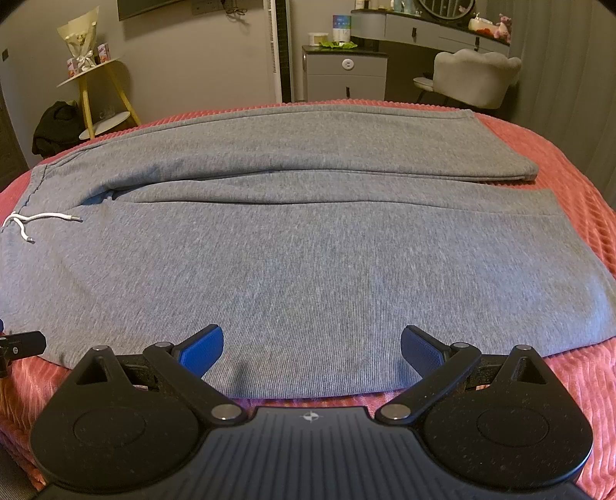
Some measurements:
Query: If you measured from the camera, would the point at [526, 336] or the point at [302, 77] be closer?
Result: The point at [526, 336] is nearer.
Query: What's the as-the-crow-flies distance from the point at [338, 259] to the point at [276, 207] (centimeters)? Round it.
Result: It's about 8 cm.
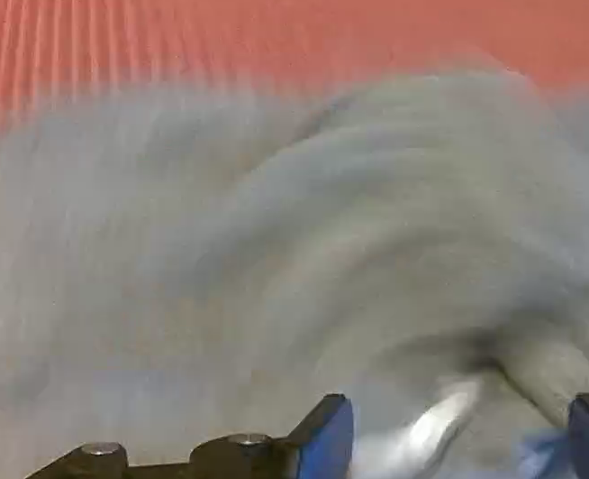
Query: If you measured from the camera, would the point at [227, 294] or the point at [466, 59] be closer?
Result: The point at [227, 294] is nearer.
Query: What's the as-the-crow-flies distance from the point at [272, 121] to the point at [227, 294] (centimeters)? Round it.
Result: It's about 10 cm.
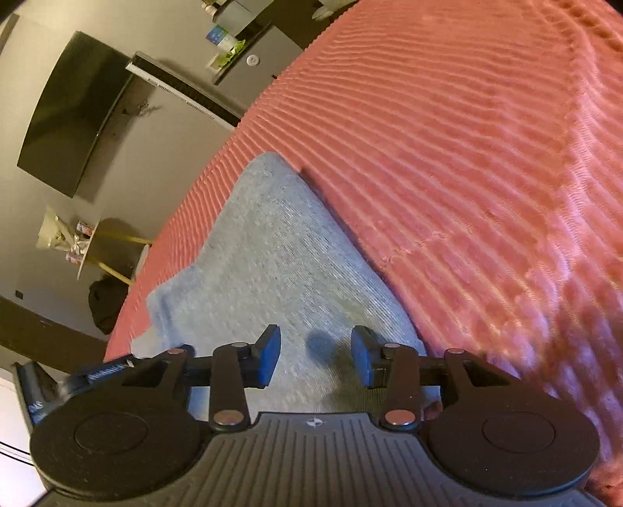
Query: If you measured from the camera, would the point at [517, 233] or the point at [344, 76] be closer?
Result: The point at [517, 233] is nearer.
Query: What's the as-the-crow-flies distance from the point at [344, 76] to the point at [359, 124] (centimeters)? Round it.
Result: It's about 12 cm.
